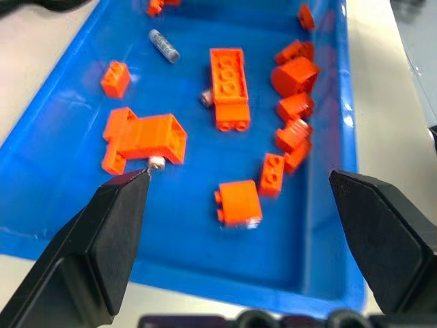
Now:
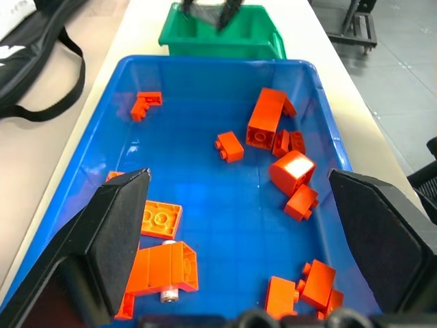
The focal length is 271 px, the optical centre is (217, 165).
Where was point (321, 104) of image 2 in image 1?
[337, 9]
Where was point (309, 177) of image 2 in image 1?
[311, 84]
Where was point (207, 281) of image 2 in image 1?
[192, 159]
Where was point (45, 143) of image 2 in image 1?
[63, 30]
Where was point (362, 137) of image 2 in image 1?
[379, 60]
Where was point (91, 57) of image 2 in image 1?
out of view
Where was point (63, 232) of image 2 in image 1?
on the gripper
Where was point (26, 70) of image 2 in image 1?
out of view
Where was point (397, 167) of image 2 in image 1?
[409, 92]
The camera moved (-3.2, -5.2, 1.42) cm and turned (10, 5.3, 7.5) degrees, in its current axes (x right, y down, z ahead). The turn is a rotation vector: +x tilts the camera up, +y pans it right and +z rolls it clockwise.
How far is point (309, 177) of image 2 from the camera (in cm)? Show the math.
In image 1: (311, 84)
Lens distortion: small
With the camera's turn undone = (311, 84) rotated by (-10, -5.3, -7.5) degrees = (273, 126)
Disparity in y = 126 − 177 = -51 px
Pixels from centre = 126 − 165 = -39 px
Depth = (focal length × move down − pixels from centre × move ahead) / disparity = (271 × (-5.2) − (-39) × 1.42) / (-51) = (-1409.2 − (-55.38)) / (-51) = -1353.82 / (-51) = 26.5 cm
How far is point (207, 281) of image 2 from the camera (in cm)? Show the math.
In image 1: (192, 159)
Lens distortion: small
With the camera's turn undone = (192, 159) rotated by (-10, -5.3, -7.5) degrees = (169, 212)
Disparity in y = 212 − 281 = -69 px
Pixels from centre = 212 − 165 = 47 px
Depth = (focal length × move down − pixels from centre × move ahead) / disparity = (271 × (-5.2) − 47 × 1.42) / (-69) = (-1409.2 − 66.74) / (-69) = -1475.94 / (-69) = 21.4 cm
